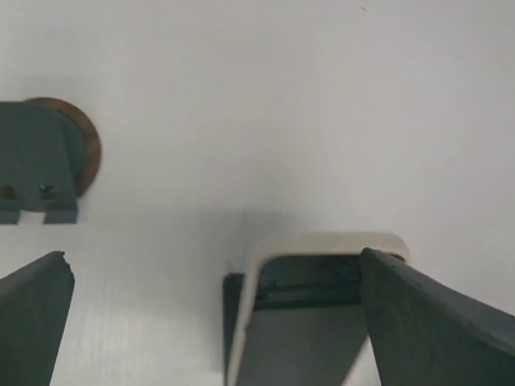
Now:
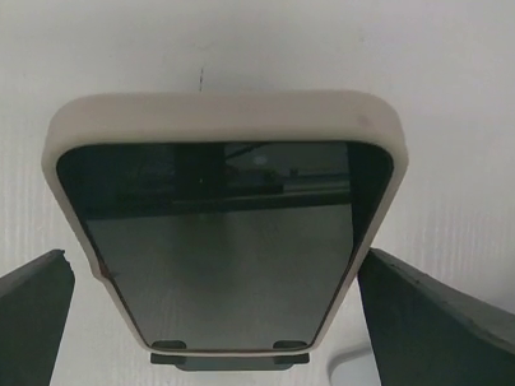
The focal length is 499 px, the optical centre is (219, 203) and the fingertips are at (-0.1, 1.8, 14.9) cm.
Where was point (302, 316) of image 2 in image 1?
[332, 368]
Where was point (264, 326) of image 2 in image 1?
[306, 376]
